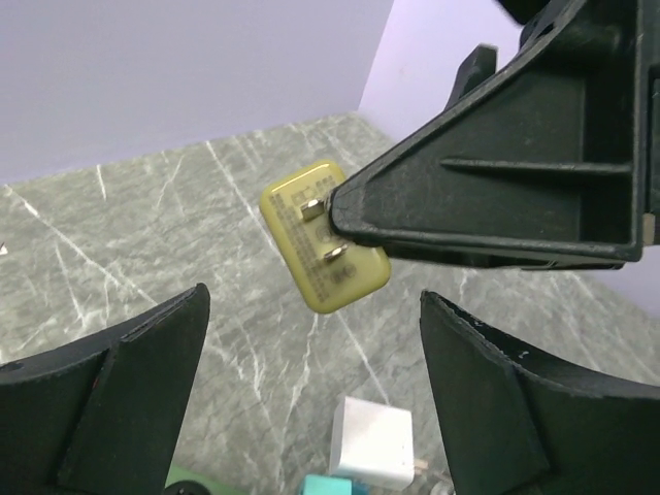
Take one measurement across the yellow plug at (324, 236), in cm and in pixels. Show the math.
Actual size ≈ 3.9 cm
Endpoints: (293, 174), (356, 299)
Size in pixels = √((356 - 293)² + (299 - 174)²) = 140 px
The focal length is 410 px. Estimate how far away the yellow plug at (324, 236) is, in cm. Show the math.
Distance from the camera = focal length × actual size / size in pixels = 410 × 3.9 / 140 = 11.4 cm
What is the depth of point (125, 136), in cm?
47.7
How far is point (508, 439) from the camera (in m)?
0.07
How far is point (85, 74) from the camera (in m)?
0.41
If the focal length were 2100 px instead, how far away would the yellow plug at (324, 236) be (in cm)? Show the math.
Distance from the camera = focal length × actual size / size in pixels = 2100 × 3.9 / 140 = 58.5 cm
